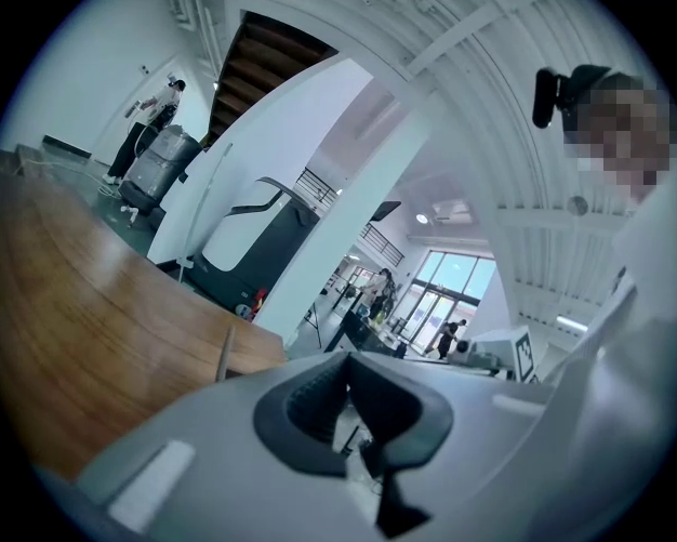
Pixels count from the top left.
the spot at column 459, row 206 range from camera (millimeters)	4719
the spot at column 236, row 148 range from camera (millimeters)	828
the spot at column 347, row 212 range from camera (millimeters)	884
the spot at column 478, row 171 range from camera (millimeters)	1323
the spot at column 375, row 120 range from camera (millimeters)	3839
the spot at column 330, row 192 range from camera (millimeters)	6370
